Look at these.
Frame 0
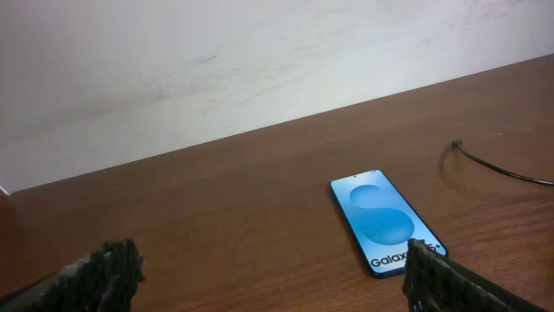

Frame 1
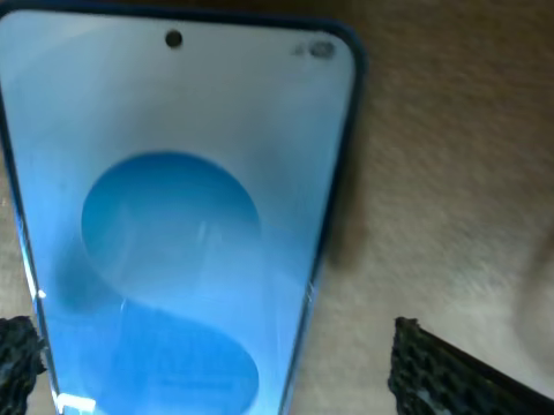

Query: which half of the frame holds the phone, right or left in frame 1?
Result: Left
